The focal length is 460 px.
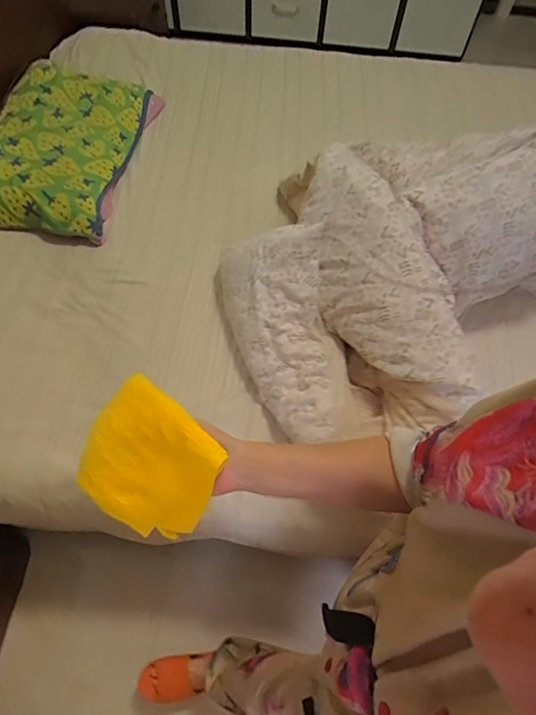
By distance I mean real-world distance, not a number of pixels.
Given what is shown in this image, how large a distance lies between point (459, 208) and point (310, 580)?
1131 millimetres

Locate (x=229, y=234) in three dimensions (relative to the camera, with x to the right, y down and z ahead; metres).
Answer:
(-0.143, -0.448, 1.685)

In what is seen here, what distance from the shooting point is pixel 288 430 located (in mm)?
975

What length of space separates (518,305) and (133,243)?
1.09 metres

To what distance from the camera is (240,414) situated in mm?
1082

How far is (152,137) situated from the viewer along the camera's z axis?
1545mm

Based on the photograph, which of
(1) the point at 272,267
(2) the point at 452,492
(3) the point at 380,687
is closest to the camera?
(2) the point at 452,492

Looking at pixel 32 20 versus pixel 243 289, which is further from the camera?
pixel 32 20

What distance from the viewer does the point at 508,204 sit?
1.04 meters

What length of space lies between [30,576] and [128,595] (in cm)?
25.8

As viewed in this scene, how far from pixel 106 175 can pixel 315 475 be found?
1174 millimetres

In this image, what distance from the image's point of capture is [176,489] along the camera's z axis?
1.672 feet

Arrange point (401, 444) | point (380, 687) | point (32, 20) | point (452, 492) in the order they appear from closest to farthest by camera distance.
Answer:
point (452, 492) < point (380, 687) < point (401, 444) < point (32, 20)

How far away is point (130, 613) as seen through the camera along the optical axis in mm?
1225

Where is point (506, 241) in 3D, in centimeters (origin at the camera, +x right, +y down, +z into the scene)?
(54.5, -26.3, 106.1)

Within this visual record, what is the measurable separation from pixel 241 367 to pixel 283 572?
71.3cm

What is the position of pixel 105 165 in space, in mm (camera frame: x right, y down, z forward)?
(-469, -551, 1332)

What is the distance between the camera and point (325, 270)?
3.514ft

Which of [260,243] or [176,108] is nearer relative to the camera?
[260,243]

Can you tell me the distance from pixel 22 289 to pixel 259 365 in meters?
0.66

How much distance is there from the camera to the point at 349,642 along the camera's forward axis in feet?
1.55

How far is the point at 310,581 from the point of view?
1.40m

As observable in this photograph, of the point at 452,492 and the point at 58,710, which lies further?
the point at 58,710
